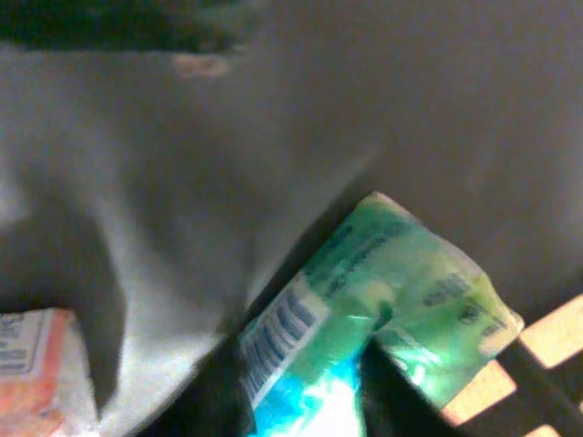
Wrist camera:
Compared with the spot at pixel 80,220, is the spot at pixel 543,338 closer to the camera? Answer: nope
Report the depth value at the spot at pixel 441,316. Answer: roughly 7.5 centimetres
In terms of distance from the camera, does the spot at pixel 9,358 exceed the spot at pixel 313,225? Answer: nope
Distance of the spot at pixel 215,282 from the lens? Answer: roughly 8.9 centimetres
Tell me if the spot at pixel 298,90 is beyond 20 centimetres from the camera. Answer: nope
